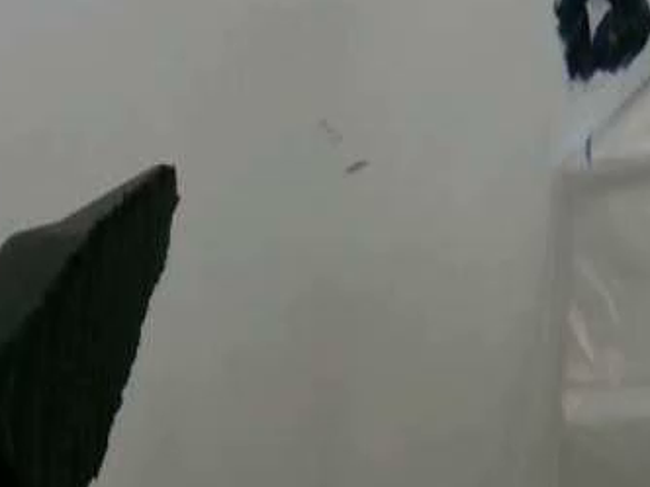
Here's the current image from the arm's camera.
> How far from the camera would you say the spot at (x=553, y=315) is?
351 mm
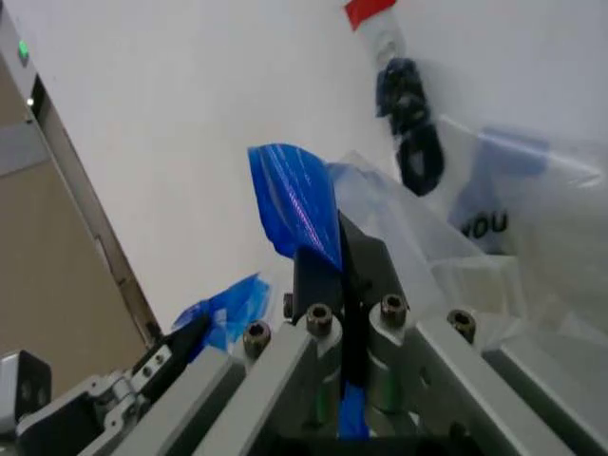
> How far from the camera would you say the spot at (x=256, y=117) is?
488 mm
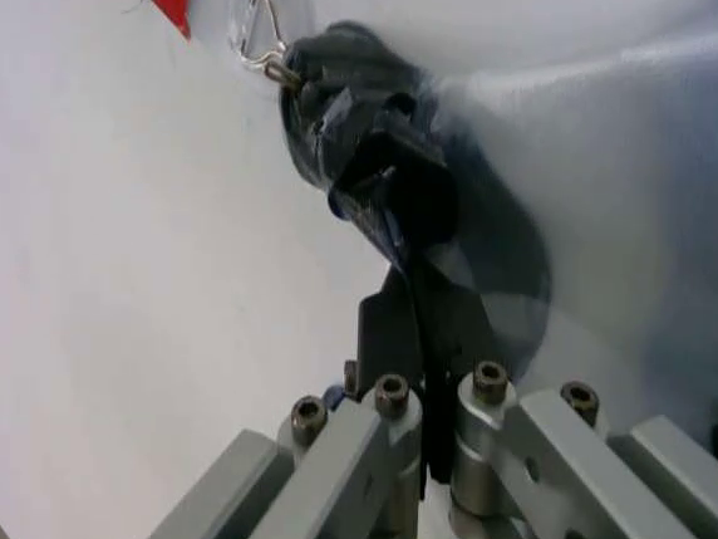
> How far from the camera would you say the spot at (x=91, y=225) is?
268 mm
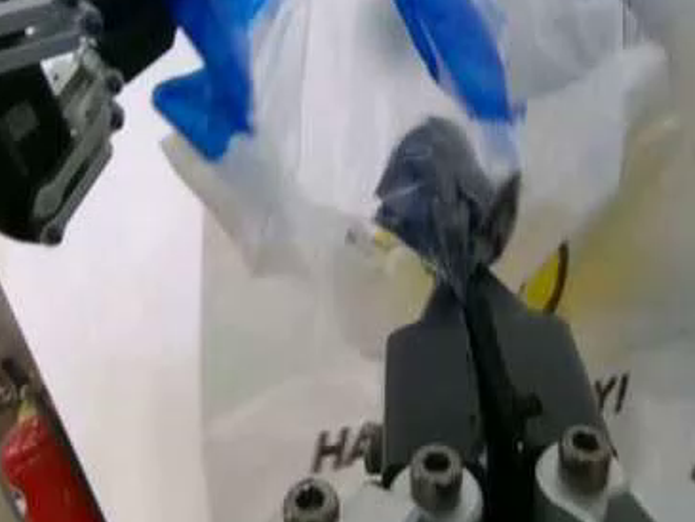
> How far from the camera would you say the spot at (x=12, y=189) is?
251 mm
